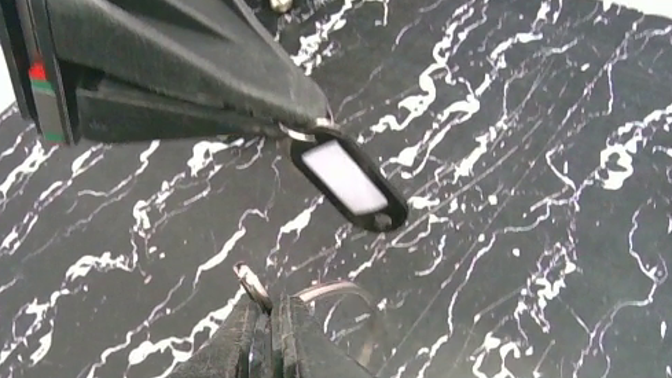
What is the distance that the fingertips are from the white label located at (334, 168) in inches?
1.9 inches.
